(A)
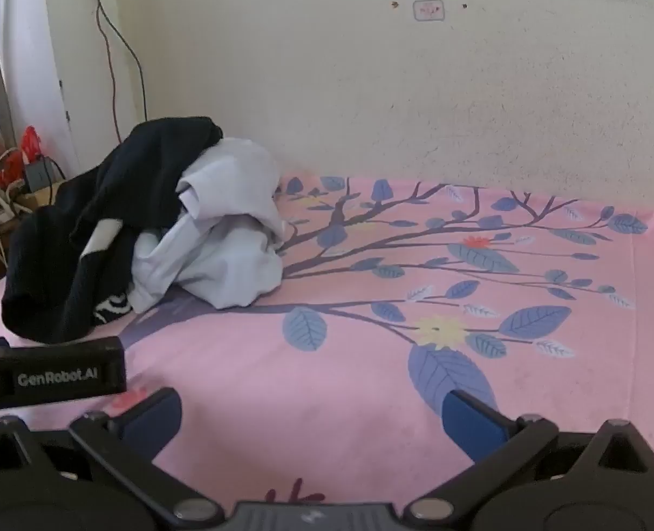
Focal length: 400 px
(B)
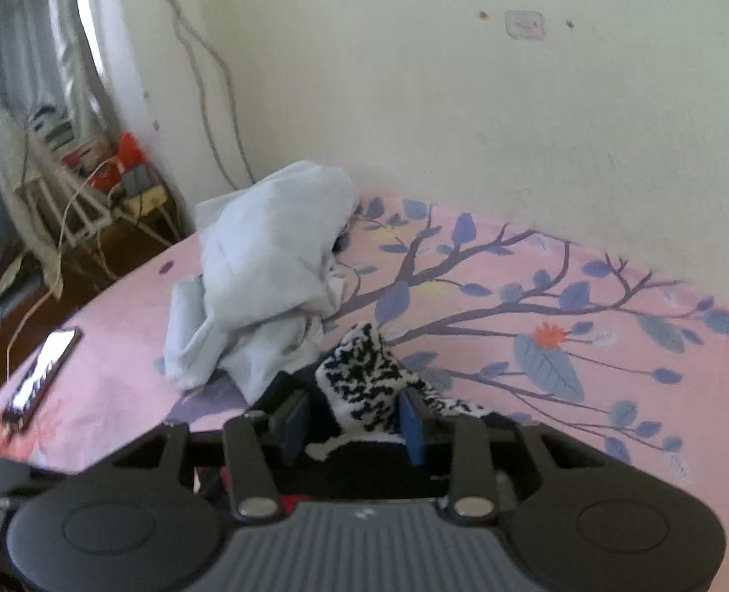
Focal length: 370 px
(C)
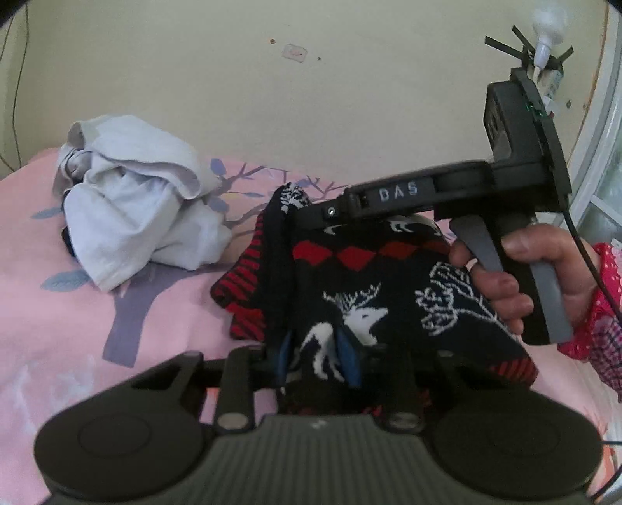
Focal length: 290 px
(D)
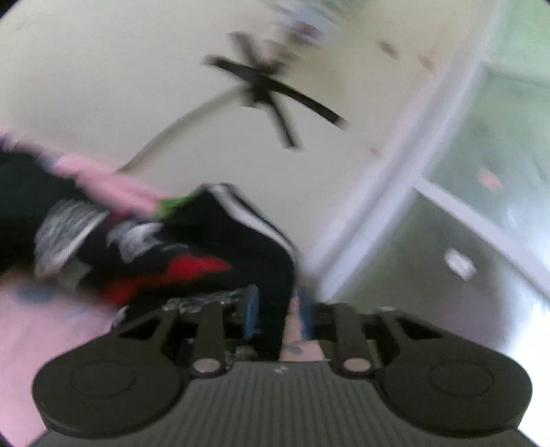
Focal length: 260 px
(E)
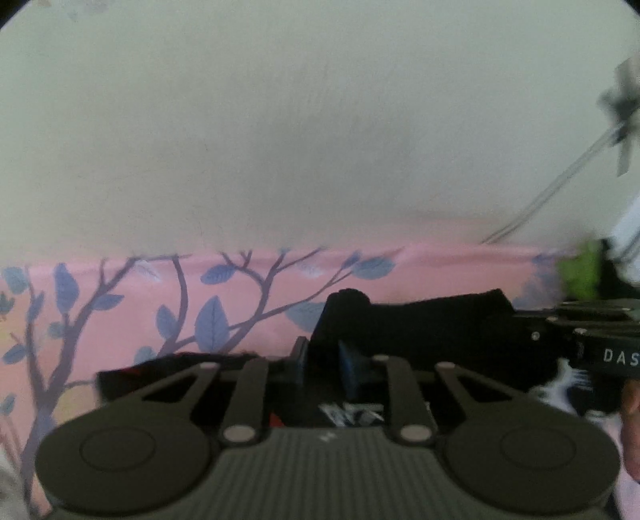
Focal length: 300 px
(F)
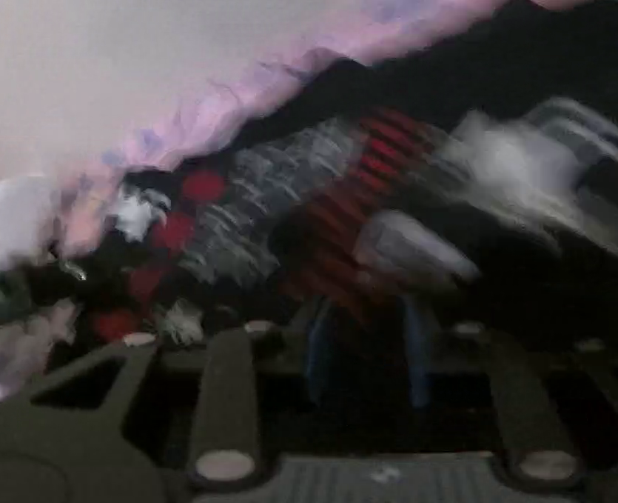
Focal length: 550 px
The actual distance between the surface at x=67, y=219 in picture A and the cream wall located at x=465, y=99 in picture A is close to 40 centimeters.
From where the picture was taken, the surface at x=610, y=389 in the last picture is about 7 centimeters away.
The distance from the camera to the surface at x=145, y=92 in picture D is 30 centimeters.
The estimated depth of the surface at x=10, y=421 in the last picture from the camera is 7 centimeters.
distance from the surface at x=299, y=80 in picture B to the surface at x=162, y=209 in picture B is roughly 37 centimeters
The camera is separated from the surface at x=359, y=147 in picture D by 42 centimeters.
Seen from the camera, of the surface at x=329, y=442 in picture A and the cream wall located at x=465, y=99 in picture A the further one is the cream wall located at x=465, y=99 in picture A.
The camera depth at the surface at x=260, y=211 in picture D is 44 centimeters.
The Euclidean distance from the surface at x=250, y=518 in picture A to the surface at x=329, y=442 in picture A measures 11 centimeters.
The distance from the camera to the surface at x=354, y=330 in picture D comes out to 7 centimeters.
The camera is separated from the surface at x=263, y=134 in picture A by 55 centimeters.
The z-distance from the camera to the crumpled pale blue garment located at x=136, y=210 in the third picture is 17 centimeters.
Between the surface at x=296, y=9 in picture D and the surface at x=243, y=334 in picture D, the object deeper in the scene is the surface at x=296, y=9 in picture D.
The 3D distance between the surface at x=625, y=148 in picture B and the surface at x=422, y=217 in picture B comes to 24 centimeters.
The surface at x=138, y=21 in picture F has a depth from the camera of 36 centimeters.
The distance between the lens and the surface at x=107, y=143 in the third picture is 17 centimeters.
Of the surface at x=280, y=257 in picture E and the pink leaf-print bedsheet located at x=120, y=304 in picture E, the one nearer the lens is the pink leaf-print bedsheet located at x=120, y=304 in picture E.
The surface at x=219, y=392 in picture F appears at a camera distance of 8 centimeters.
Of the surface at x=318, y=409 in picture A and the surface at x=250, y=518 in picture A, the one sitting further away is the surface at x=318, y=409 in picture A.
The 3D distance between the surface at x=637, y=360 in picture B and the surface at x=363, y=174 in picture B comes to 38 centimeters.
